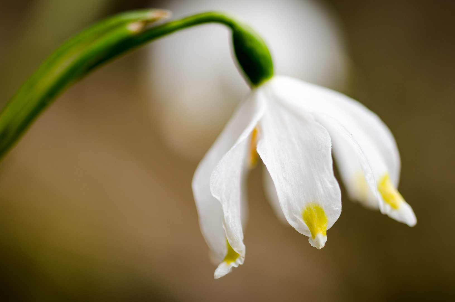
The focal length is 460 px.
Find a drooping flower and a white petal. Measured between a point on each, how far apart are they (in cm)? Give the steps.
Drooping flower: at (296, 164), depth ~ 5.1 cm
White petal: at (235, 185), depth ~ 5.2 cm
Difference across the image ~ 0.7 cm
Depth difference = 5.2 - 5.1 = 0.1 cm
Distance = sqrt(difference across the image**2 + depth difference**2) = sqrt(0.7**2 + 0.1**2) = 0.7 cm
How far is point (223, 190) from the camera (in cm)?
5.1
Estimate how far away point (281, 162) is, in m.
0.05
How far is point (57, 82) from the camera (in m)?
0.05
